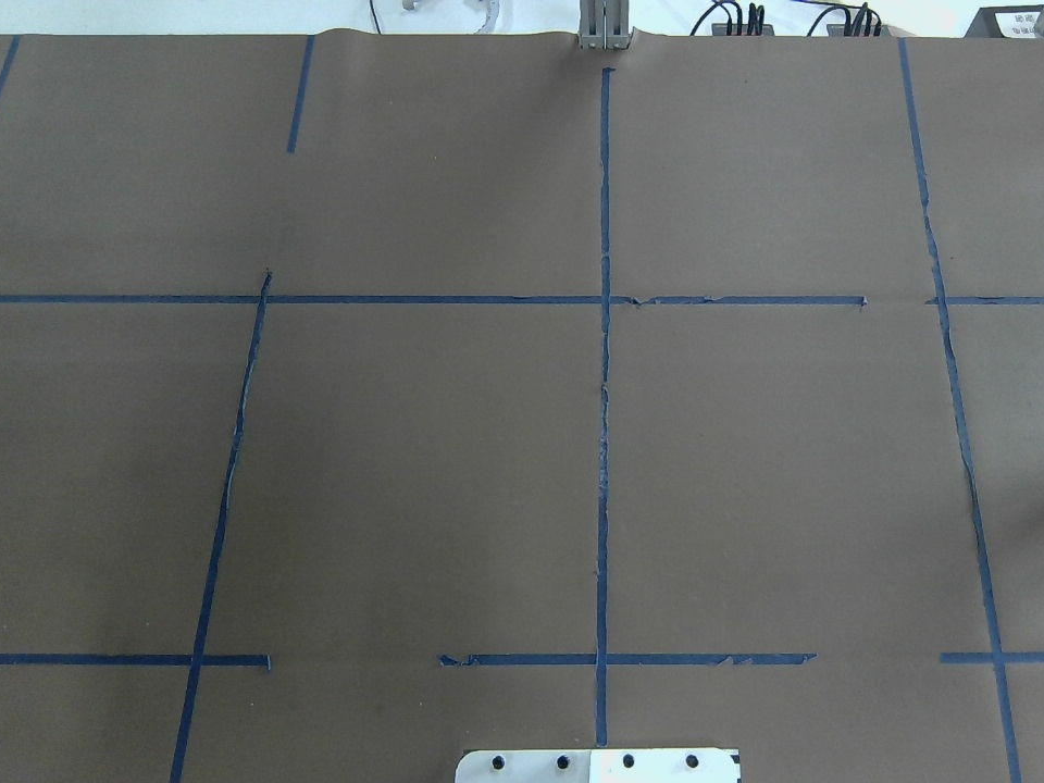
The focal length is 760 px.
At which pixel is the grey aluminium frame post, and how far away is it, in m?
(603, 24), 0.994 m
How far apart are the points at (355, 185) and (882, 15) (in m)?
0.823
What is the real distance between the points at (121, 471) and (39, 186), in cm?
40.5
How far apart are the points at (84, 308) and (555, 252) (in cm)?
55.3
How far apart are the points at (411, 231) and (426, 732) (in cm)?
56.3
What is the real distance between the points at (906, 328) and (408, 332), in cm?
58.0
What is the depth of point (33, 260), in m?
0.905
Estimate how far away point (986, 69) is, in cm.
102.2
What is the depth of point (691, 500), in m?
0.812
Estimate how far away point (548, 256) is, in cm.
91.9
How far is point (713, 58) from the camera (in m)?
1.025
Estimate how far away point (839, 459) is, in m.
0.826
